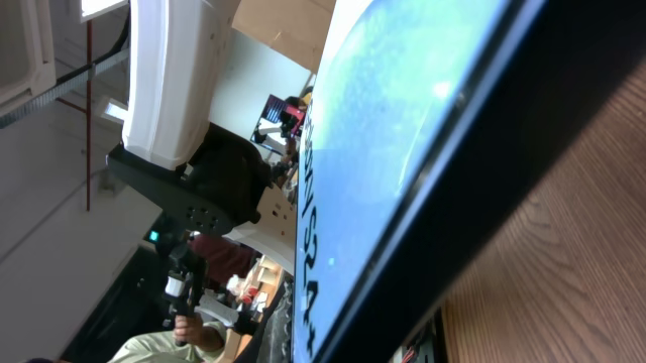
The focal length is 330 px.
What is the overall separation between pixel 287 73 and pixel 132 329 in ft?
10.675

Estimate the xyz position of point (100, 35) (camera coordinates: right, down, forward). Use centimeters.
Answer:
(-197.5, -129.5, 291.1)

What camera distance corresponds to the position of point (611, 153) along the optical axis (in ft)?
1.201

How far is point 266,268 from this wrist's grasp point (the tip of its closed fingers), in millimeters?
2013

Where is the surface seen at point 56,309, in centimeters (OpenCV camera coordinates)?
(-274.3, 134.5, 336.3)

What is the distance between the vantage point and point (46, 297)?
3.358m

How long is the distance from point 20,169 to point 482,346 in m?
4.081

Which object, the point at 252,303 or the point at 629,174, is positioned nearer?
the point at 629,174

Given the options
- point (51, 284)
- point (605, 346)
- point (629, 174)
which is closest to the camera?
point (605, 346)

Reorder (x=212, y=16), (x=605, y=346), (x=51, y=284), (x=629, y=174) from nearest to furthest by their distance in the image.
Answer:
1. (x=212, y=16)
2. (x=605, y=346)
3. (x=629, y=174)
4. (x=51, y=284)

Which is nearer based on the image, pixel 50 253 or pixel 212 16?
pixel 212 16

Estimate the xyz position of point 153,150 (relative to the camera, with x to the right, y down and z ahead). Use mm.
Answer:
(-140, -24, 275)

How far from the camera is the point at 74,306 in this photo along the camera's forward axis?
344.5 cm

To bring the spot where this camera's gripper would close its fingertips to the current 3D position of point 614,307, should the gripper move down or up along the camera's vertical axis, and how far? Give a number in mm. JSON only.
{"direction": "down", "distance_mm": 83}

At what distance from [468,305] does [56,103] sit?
391.8 cm

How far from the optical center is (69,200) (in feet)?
12.547

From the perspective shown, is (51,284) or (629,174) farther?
(51,284)

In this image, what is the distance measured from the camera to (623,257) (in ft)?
1.016

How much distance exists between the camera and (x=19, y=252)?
3.371 meters

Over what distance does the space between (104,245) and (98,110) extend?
1586 millimetres

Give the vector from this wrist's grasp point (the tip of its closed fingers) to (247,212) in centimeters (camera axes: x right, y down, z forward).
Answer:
(-7.1, -0.3, 22.8)

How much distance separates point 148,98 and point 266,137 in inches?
102.04

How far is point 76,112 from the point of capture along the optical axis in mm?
3347

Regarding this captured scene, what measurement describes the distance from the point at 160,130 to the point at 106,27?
136.74 inches

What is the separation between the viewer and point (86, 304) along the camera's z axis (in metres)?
3.504

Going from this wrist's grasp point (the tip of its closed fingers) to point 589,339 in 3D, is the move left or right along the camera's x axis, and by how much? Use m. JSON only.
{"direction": "right", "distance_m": 0.254}

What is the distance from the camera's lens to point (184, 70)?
0.222m
